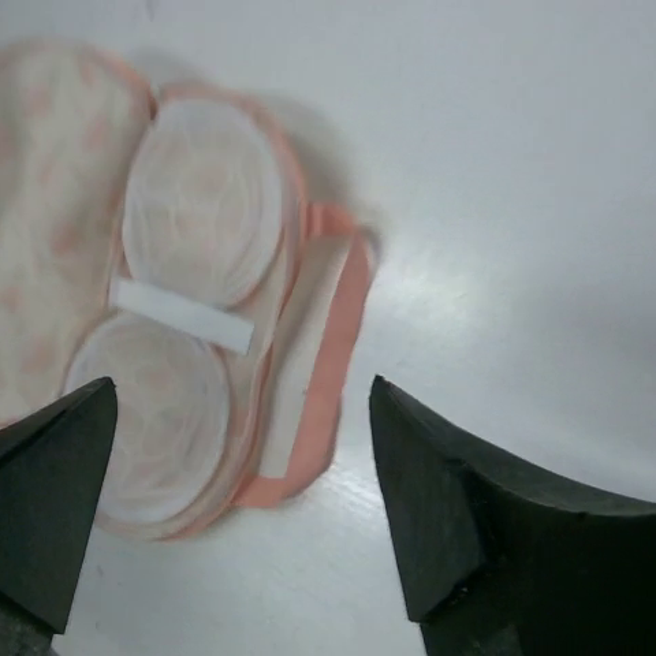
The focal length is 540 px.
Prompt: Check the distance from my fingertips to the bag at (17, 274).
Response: Distance is 36.5 cm.

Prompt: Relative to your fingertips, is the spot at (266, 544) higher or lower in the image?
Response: The spot at (266, 544) is lower in the image.

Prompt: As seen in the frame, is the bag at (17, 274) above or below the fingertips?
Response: In the frame, the bag at (17, 274) is above the fingertips.

